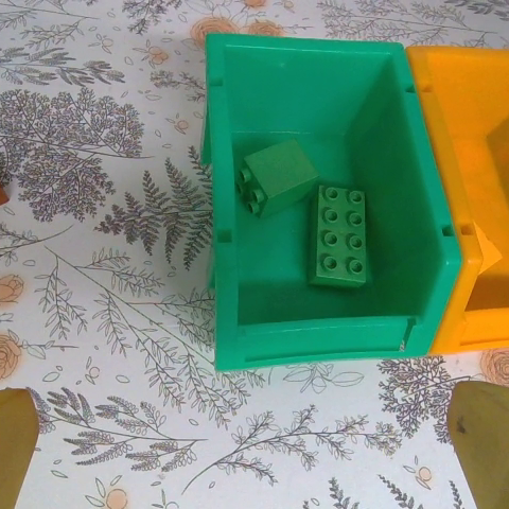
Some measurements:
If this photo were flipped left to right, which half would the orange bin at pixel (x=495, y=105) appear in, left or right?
left

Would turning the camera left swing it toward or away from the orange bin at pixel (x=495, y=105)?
away from

